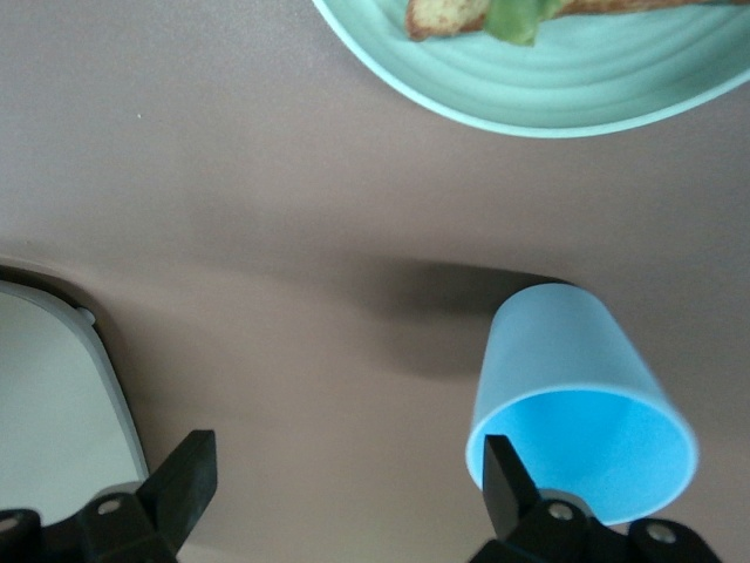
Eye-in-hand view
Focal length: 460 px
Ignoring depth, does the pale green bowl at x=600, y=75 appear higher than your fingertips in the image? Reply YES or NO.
YES.
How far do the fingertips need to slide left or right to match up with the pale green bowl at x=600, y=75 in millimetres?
Right by 91 mm.
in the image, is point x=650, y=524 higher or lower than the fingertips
Lower.
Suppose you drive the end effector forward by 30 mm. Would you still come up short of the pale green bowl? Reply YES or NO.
NO.
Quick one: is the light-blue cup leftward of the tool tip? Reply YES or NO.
NO.
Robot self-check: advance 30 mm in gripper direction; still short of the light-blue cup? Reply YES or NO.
YES.
